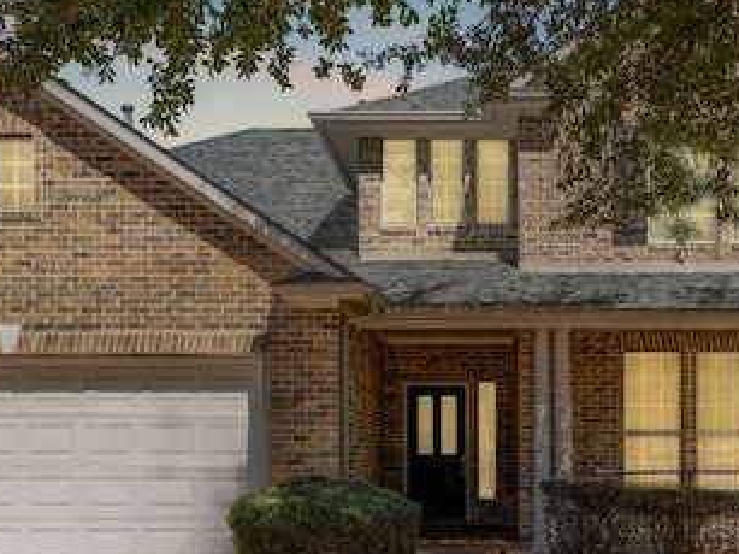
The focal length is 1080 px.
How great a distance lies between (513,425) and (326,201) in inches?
184

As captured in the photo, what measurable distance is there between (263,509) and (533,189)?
6811 mm

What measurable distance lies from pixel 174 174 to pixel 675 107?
5141 mm

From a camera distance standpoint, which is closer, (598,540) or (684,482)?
(598,540)

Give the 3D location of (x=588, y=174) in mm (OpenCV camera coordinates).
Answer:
(2183, -1013, 11021)

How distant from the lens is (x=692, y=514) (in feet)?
36.4

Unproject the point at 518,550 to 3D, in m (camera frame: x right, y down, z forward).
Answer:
(1.85, 3.39, 13.31)

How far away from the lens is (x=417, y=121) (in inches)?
585

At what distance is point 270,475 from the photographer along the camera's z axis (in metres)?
11.6

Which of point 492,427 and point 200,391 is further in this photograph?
point 492,427

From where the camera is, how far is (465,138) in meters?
15.3

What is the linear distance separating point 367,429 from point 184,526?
3.46 metres

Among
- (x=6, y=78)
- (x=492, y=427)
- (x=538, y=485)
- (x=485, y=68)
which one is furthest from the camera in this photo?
(x=492, y=427)

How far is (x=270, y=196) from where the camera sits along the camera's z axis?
696 inches

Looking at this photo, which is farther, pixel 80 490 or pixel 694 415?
pixel 694 415

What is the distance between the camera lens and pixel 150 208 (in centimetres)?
1175

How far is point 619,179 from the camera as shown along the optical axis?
11.1 m

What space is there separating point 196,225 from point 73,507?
3.46 meters

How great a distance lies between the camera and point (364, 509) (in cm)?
939

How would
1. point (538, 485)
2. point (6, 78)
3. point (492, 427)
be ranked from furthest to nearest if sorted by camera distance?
point (492, 427) → point (538, 485) → point (6, 78)

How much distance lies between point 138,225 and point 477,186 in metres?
5.43

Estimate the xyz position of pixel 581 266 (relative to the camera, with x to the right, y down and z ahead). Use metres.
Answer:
(2.79, -0.13, 14.46)

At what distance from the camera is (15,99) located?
11.8m
